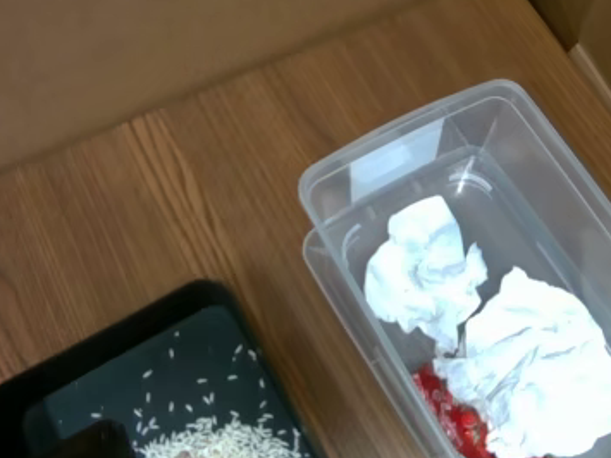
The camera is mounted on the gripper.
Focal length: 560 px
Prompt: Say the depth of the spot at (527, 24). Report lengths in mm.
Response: It's about 549 millimetres away.

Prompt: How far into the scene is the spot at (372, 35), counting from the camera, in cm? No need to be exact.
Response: It's about 55 centimetres away.

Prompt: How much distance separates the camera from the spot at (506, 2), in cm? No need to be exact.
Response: About 56 centimetres.

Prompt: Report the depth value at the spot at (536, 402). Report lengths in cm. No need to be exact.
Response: Around 39 centimetres.

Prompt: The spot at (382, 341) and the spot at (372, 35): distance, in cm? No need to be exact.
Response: They're about 32 centimetres apart.

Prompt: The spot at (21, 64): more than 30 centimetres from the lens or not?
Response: Yes

